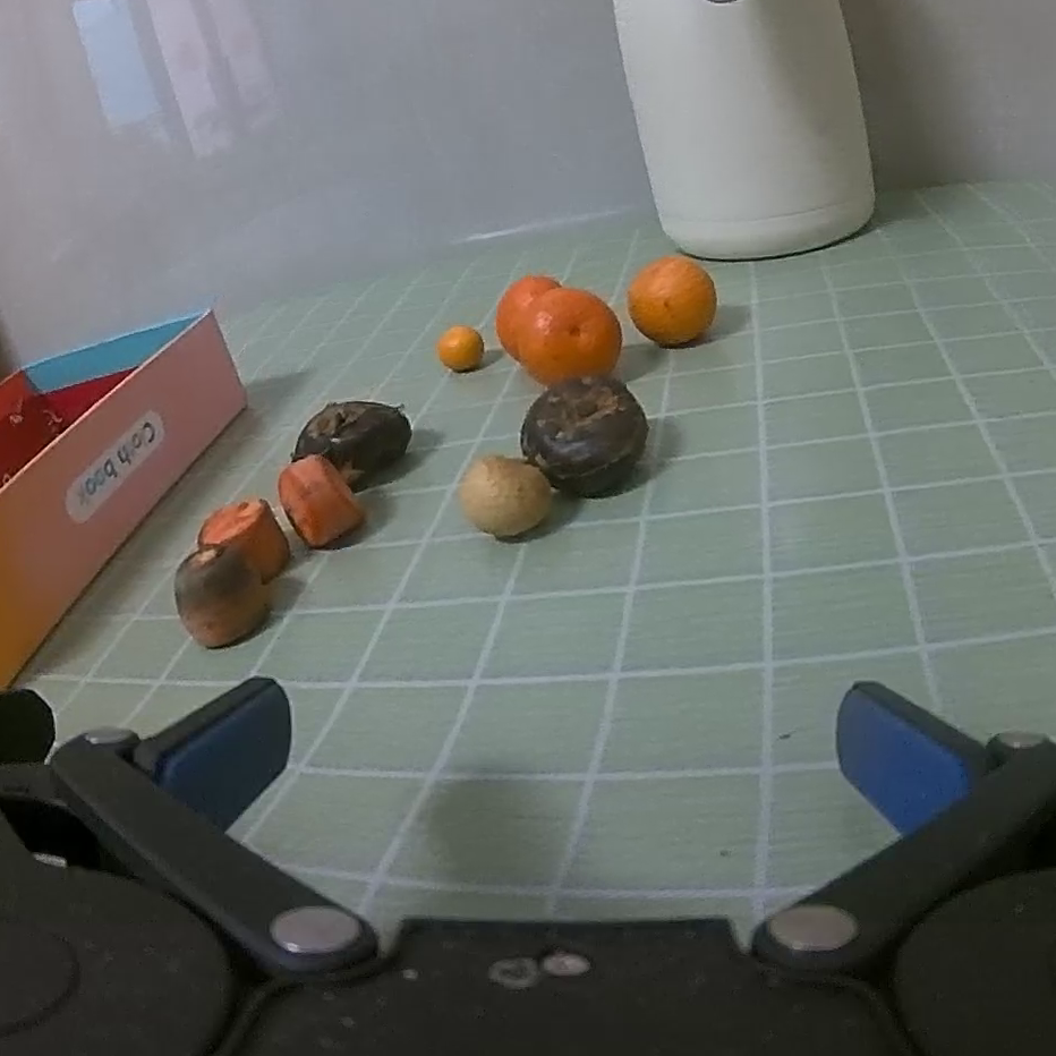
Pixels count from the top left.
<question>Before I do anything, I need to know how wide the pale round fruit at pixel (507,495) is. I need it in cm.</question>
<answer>2.9</answer>
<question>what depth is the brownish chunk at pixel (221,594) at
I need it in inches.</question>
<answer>9.5</answer>
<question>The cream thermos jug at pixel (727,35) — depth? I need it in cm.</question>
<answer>36.5</answer>
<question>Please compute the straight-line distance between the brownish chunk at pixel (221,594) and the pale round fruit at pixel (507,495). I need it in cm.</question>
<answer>9.3</answer>
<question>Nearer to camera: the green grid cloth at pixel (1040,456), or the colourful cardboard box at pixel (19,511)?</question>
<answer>green grid cloth</answer>
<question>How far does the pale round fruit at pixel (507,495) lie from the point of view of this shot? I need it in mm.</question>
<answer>249</answer>
